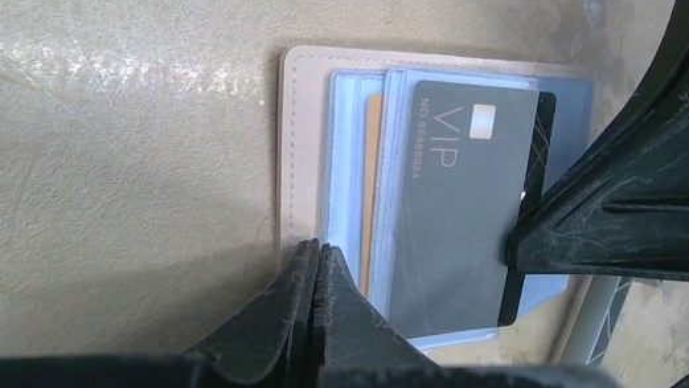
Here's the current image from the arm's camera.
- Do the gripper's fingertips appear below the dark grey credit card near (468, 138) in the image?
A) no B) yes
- B
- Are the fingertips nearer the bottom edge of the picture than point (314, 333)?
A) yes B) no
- B
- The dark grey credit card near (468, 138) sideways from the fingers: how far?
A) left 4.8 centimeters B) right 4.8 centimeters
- B
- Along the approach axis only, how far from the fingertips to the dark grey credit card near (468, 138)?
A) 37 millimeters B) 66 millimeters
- A
